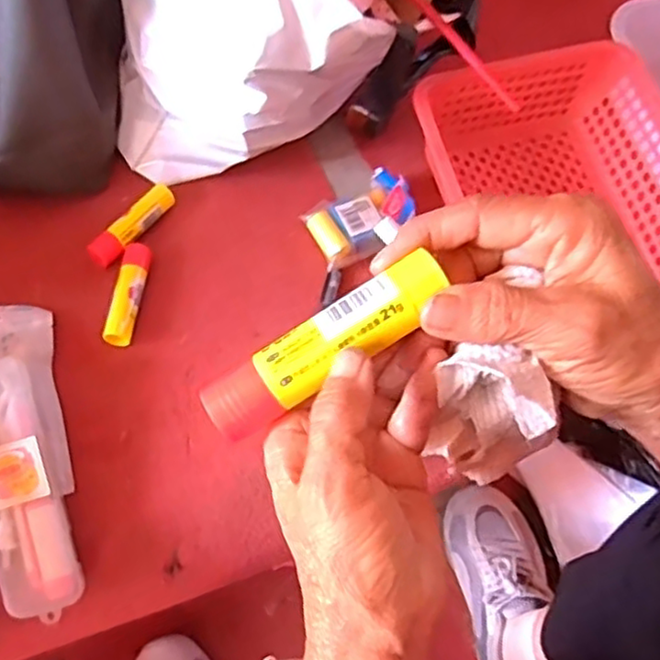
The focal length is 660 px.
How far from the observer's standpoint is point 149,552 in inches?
21.56

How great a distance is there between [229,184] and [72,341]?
0.236m

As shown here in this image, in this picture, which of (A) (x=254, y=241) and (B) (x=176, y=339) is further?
(A) (x=254, y=241)

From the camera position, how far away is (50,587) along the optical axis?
48.3 cm

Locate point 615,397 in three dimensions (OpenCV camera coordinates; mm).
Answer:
(103, 27, 260)

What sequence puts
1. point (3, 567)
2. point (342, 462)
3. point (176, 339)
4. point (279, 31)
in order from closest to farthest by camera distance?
point (342, 462), point (3, 567), point (279, 31), point (176, 339)

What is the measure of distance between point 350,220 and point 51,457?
14.37 inches

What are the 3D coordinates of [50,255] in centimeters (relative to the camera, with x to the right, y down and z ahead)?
(-27.7, -7.1, 63.0)

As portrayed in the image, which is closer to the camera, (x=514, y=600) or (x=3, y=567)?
(x=3, y=567)

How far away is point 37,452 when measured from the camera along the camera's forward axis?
505 millimetres

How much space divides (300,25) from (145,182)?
0.754 ft

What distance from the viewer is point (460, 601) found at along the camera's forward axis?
0.713 meters

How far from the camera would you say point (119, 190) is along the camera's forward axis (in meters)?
0.676

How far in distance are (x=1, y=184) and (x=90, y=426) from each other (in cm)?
24.9

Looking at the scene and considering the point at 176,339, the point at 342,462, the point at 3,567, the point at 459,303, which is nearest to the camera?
the point at 342,462

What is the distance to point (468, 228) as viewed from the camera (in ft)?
0.856

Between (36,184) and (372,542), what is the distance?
53.6 cm

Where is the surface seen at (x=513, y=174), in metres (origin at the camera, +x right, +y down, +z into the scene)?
(0.185, -0.156, 0.756)

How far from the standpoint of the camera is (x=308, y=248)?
685 millimetres

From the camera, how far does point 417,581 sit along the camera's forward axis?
235 millimetres

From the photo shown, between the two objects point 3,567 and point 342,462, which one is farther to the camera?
point 3,567

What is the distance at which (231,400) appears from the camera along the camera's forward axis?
0.816ft

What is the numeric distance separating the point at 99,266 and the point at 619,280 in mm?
499
